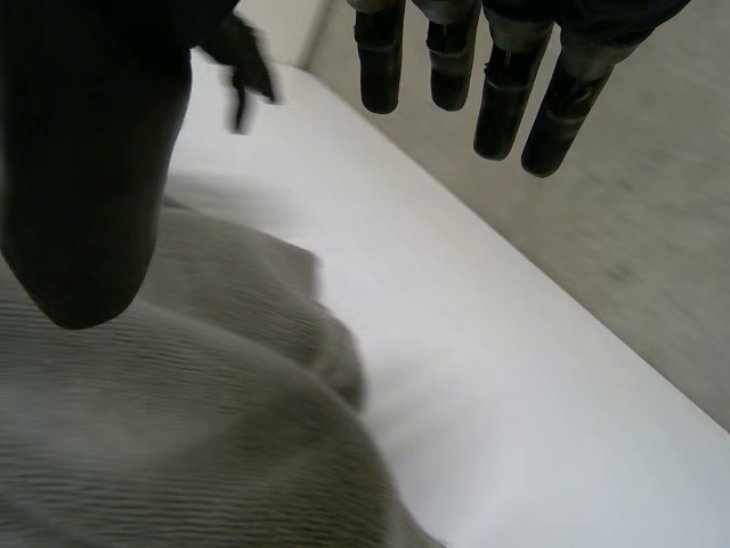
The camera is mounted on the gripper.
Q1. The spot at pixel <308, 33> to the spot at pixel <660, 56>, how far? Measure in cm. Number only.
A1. 67.7

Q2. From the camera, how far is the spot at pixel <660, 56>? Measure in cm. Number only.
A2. 56.7

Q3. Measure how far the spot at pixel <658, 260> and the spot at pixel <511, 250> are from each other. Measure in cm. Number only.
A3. 19.7

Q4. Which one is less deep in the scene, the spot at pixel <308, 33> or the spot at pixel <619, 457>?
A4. spot at pixel <619, 457>

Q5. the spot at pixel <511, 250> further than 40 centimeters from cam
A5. Yes.

